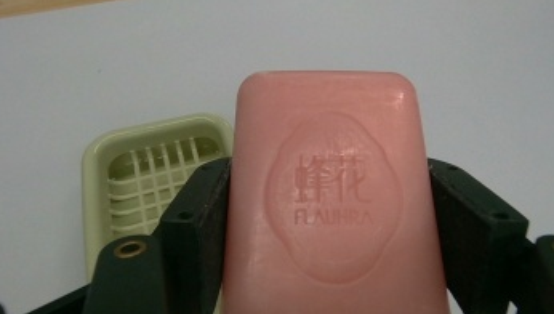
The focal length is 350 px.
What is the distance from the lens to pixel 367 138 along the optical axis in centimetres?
7.8

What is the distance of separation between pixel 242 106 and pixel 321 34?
254 millimetres

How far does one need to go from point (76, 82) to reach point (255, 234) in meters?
0.253

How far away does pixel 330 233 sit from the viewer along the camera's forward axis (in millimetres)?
70

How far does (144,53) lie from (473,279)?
284mm

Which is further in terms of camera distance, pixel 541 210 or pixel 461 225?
pixel 541 210

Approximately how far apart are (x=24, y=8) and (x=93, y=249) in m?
0.266

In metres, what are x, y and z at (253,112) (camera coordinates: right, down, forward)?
(-0.005, -0.010, 0.081)

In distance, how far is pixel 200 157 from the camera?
0.220 m

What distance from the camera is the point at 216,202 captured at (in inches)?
2.94

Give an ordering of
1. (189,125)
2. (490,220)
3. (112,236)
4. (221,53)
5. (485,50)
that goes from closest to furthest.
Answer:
(490,220) → (112,236) → (189,125) → (221,53) → (485,50)

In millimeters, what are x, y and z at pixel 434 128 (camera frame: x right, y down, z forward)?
(120, -21, 260)

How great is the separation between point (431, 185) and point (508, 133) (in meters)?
0.231

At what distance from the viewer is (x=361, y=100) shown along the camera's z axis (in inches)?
3.21

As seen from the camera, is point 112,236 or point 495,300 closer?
point 495,300

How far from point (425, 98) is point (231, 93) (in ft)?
0.506

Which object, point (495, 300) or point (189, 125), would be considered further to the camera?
point (189, 125)

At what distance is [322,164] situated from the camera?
7.5 centimetres

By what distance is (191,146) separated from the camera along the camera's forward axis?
21.8 centimetres

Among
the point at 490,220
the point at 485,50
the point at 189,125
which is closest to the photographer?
the point at 490,220

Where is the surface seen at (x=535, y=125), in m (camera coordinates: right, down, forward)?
(0.205, -0.025, 0.268)

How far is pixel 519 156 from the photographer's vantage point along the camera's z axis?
0.250 m

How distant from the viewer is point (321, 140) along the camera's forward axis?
0.077 meters
